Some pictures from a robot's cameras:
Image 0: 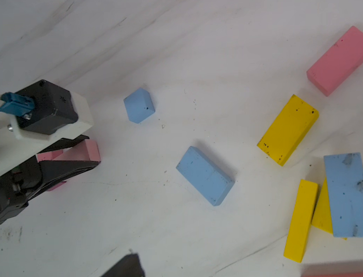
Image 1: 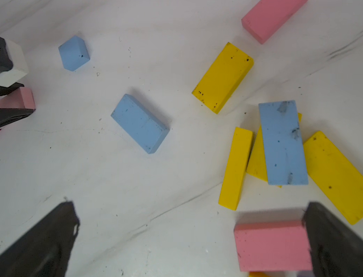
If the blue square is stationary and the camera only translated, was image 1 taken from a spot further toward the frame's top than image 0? no
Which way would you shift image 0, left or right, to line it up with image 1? left
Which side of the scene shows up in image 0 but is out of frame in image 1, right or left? left
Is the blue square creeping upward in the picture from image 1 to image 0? no
